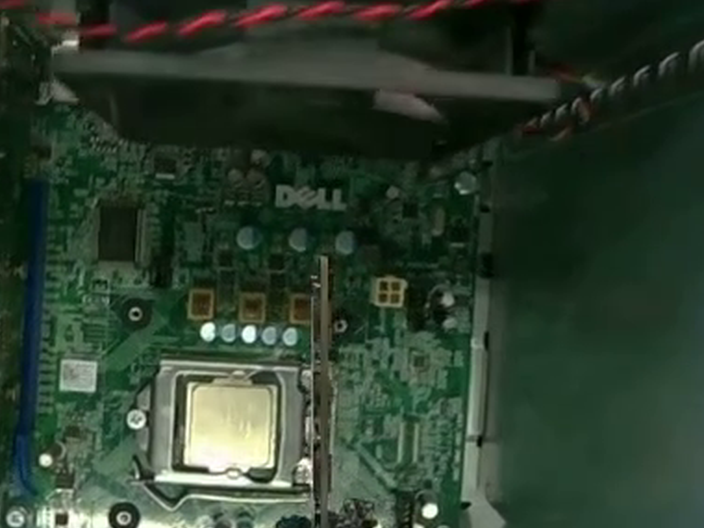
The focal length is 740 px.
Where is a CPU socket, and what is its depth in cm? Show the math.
Pixel: (225, 427)
Opposite edges: (218, 488), (223, 362)
Size in the image = √((223 − 218)² + (488 − 362)²) = 126 px
True size ≈ 4.6 cm
Depth = focal length × true size / size in the image = 740 × 4.6 / 126 = 27.0 cm
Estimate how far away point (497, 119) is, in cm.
16.2
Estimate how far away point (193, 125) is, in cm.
19.1
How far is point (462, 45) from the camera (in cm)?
13.4
